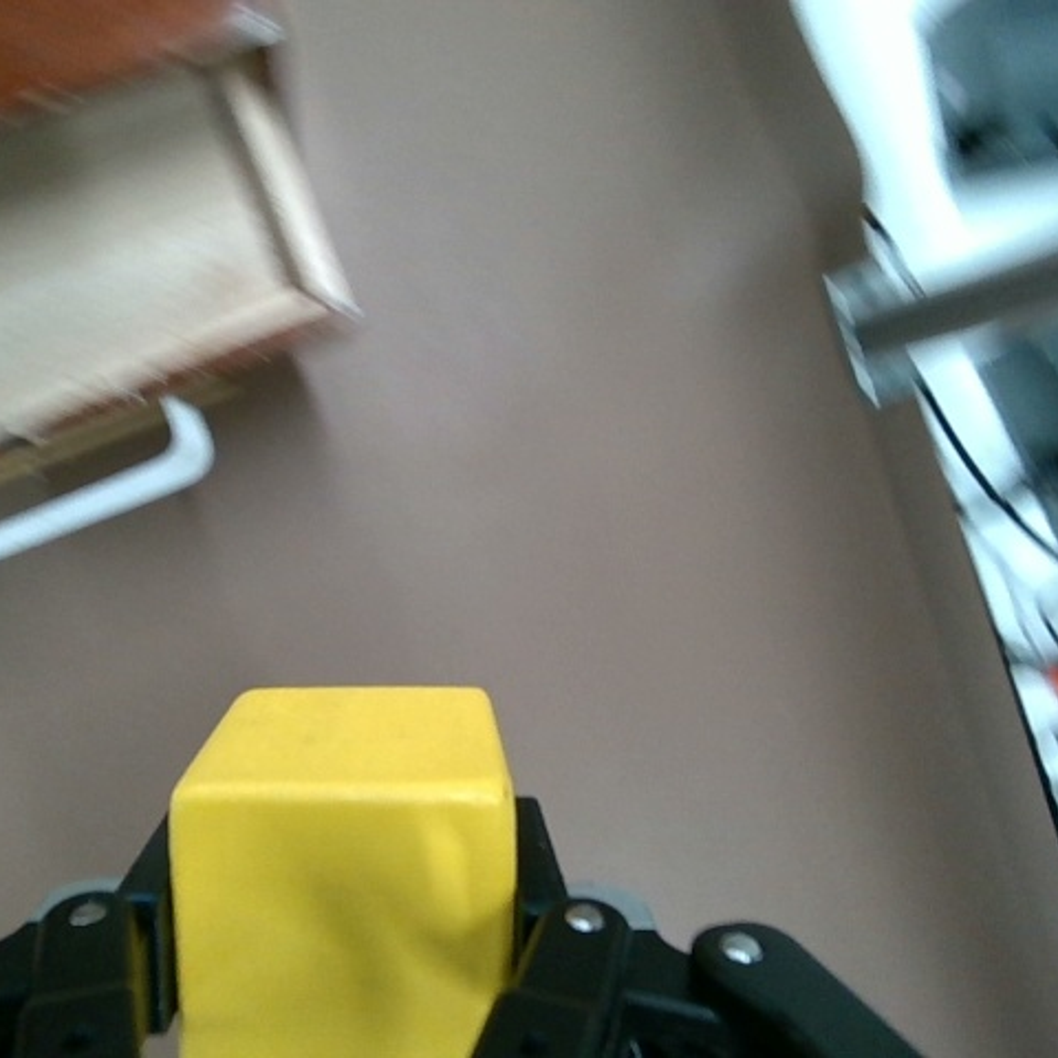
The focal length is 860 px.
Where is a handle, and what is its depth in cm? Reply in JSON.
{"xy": [186, 461], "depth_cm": 37.6}
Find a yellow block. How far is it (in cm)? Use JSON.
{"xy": [342, 816], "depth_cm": 12.2}
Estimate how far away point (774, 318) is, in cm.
56.2
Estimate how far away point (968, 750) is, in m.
0.59
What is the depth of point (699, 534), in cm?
56.2
